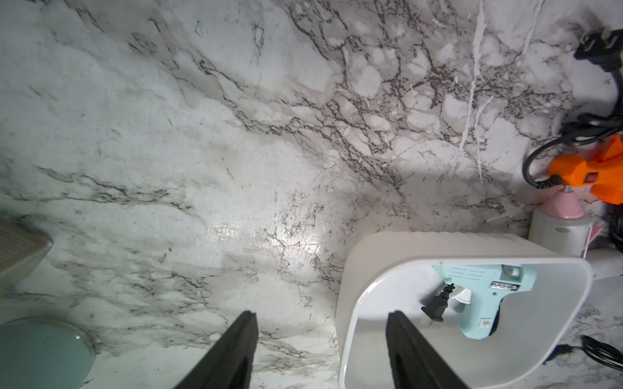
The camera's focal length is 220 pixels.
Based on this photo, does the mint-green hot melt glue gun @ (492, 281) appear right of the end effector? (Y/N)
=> Y
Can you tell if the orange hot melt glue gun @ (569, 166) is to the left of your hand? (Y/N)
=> N
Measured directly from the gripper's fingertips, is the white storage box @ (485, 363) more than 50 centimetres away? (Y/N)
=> N
